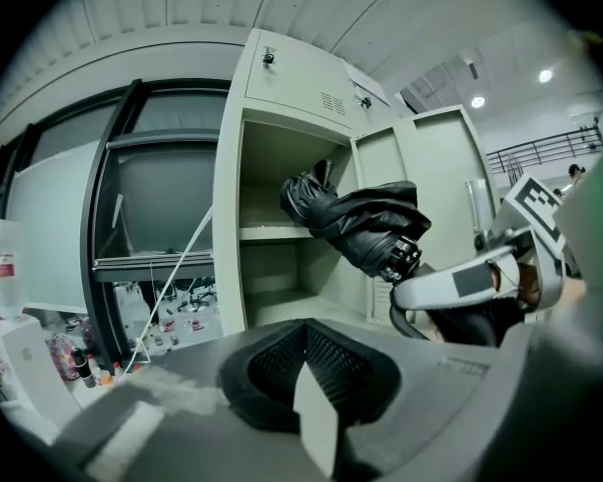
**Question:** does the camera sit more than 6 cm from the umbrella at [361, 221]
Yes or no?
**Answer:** Yes.

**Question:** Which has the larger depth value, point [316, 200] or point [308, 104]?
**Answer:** Point [308, 104].

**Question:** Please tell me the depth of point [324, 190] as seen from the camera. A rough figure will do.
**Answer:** 19 cm.

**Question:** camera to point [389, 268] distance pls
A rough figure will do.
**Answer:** 12 cm.

